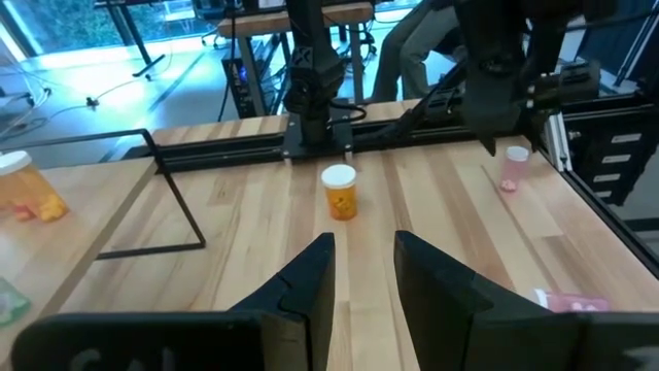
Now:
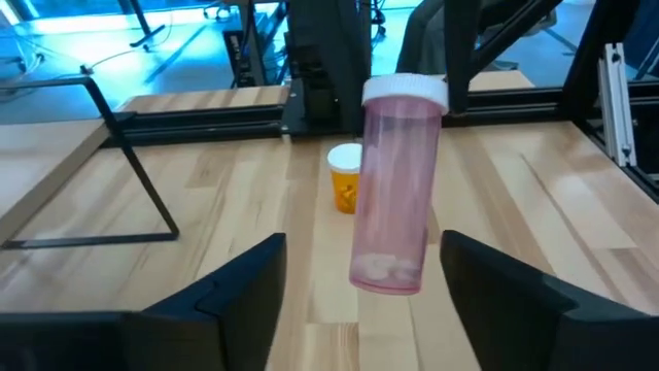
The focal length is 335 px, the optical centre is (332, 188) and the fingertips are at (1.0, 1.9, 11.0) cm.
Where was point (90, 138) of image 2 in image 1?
[145, 174]
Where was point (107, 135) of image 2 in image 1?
[155, 170]
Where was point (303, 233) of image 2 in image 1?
[305, 237]
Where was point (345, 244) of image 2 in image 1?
[339, 244]
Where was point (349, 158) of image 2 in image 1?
[339, 176]
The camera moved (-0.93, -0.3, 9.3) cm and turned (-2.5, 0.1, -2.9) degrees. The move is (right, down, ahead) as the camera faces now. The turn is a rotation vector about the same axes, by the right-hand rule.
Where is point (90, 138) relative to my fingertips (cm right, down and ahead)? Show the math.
In image 1: (145, 174)
Lens distortion: small
With the camera's turn undone = (145, 174) rotated by (2.5, -0.1, 2.9) degrees = (145, 150)
Parallax in x = 145 - 90 = 55 px
Pixels from centre = 145 - 332 = -187 px
Depth = (focal length · move right - pixels from centre · move ahead) / parallax = (335 · (-0.93) - (-187) · 9.3) / 55 = (-311.55 - (-1739.1)) / 55 = 1427.55 / 55 = 26.0 cm
Right of the camera ≈ -19.1 cm
Down from the camera ≈ -3.9 cm
Offset = (right, down, depth) - fingertips = (-19.1, -3.9, 26.0) - (1.0, 1.9, 11.0) = (-20.1, -5.8, 15.0) cm
Between the fingers? no
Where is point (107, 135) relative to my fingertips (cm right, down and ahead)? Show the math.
In image 1: (155, 170)
Lens distortion: small
With the camera's turn undone = (155, 170) rotated by (2.5, -0.1, 2.9) degrees = (155, 146)
Parallax in x = 155 - 107 = 48 px
Pixels from centre = 155 - 332 = -177 px
Depth = (focal length · move right - pixels from centre · move ahead) / parallax = (335 · (-0.93) - (-177) · 9.3) / 48 = (-311.55 - (-1646.1)) / 48 = 1334.55 / 48 = 27.8 cm
Right of the camera ≈ -18.9 cm
Down from the camera ≈ -4.5 cm
Offset = (right, down, depth) - fingertips = (-18.9, -4.5, 27.8) - (1.0, 1.9, 11.0) = (-19.9, -6.4, 16.8) cm
Between the fingers? no
